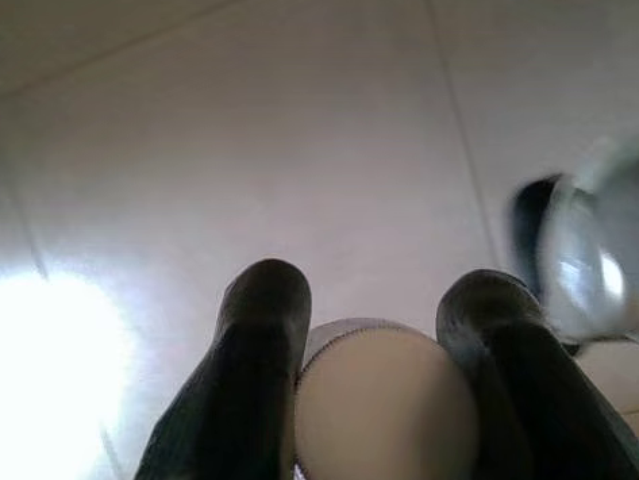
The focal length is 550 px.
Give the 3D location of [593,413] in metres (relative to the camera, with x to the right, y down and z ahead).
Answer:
(0.033, 0.021, 0.064)

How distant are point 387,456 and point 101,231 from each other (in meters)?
0.69

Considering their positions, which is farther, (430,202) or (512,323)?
(430,202)

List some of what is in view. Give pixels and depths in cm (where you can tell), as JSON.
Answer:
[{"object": "tan lid", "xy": [387, 419], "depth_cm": 7.5}, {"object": "tile floor", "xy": [239, 115]}]

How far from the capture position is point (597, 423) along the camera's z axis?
0.06 meters

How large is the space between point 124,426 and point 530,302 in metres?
0.77

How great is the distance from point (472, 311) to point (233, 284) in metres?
0.04

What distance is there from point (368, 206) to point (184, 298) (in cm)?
25.9

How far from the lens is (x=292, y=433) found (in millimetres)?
73

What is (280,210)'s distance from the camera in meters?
0.65

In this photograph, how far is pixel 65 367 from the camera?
2.471 ft

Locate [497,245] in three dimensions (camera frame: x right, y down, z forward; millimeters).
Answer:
(201, 6, 615)

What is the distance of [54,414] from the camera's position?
2.540ft

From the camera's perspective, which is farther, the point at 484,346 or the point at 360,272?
the point at 360,272

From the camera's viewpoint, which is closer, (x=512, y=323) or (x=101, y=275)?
(x=512, y=323)

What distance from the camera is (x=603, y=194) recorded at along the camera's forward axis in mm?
227

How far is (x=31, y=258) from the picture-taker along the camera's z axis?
2.406ft

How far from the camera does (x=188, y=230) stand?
0.68 meters
